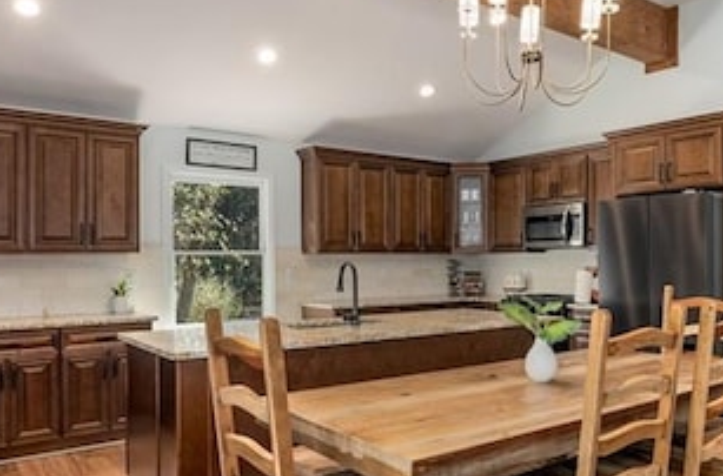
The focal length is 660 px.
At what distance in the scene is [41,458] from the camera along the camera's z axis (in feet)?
14.2

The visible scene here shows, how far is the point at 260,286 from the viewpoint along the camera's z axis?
5.99 metres

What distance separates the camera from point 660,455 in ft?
6.34

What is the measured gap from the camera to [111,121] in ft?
16.4

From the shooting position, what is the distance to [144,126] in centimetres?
506

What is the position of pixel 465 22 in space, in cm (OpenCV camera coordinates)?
(43, -87, 270)

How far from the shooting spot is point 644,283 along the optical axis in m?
4.53

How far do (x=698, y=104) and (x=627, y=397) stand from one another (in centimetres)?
383

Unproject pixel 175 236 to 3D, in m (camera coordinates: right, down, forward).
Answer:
(-1.50, 0.01, 5.56)

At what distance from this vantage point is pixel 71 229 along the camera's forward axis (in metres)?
4.81

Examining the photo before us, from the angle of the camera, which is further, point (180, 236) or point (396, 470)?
point (180, 236)

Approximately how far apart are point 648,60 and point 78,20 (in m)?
3.99

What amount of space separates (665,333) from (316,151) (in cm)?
450

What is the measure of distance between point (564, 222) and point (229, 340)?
179 inches

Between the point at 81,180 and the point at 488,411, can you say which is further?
the point at 81,180

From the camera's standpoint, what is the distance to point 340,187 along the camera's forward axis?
6.12 metres

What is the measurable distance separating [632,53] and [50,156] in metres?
4.25

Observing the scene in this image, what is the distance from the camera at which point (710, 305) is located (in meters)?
2.02

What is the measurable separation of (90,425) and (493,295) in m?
4.07

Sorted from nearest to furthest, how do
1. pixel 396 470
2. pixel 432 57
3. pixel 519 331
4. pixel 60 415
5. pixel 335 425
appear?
pixel 396 470 < pixel 335 425 < pixel 519 331 < pixel 60 415 < pixel 432 57

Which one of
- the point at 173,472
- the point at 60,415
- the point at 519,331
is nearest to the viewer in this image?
the point at 173,472

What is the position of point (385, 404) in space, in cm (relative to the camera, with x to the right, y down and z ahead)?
(8, 55, 212)

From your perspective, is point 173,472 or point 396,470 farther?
point 173,472
